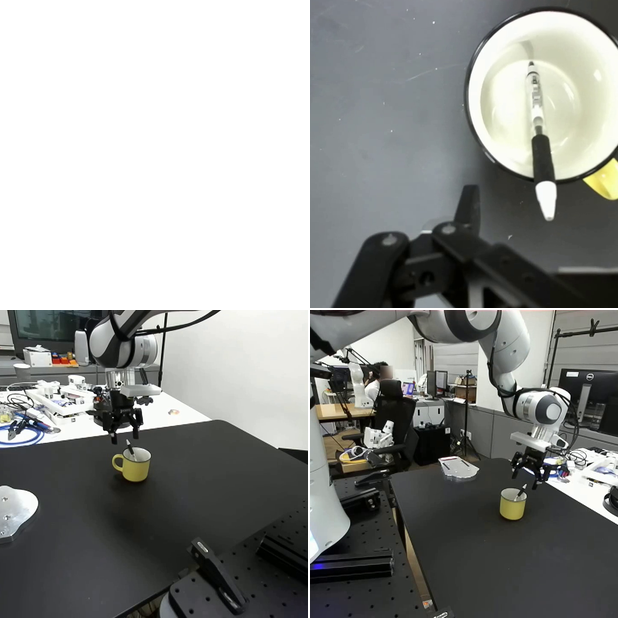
viewer distance to the pen near (x=543, y=159) = 170 mm
the spot at (x=577, y=176) depth (from camera) = 176 mm
the spot at (x=593, y=155) range from camera = 185 mm
closer one (the spot at (x=337, y=166), the spot at (x=537, y=37)) = The spot at (x=537, y=37)
the spot at (x=370, y=96) z distance from camera = 270 mm
the spot at (x=388, y=202) z distance from camera = 272 mm
camera range to the spot at (x=331, y=82) = 271 mm
